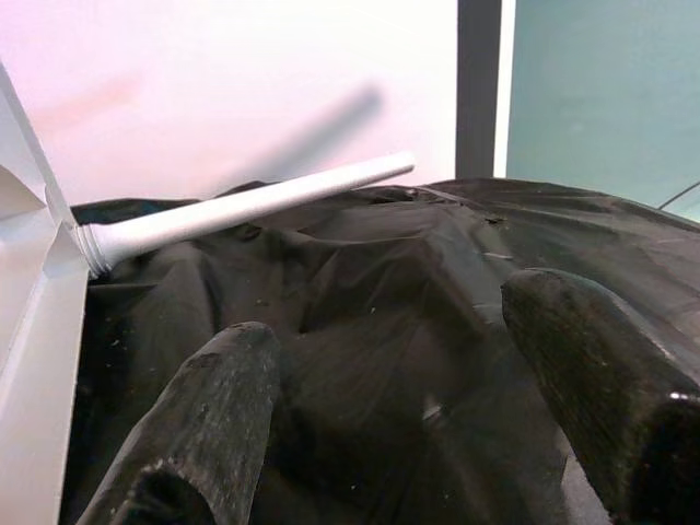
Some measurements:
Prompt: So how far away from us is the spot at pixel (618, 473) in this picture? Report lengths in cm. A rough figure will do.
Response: 6 centimeters

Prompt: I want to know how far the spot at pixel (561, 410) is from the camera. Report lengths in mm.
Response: 77 millimeters

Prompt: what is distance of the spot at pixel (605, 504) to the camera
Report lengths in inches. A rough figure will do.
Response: 3 inches

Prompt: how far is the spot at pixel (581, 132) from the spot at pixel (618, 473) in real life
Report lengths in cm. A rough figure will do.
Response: 91 centimeters

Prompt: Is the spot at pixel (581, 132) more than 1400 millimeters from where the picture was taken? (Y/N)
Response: N

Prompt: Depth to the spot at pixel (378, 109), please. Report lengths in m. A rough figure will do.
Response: 0.72 meters

